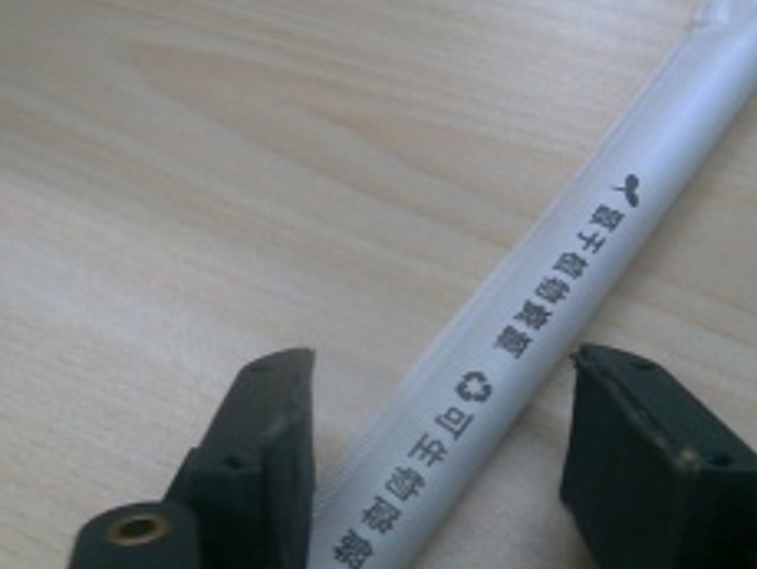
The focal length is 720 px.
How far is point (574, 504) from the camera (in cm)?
10.8
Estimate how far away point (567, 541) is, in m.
0.109
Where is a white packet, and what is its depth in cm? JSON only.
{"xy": [422, 445], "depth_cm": 10.8}
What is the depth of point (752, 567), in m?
0.067
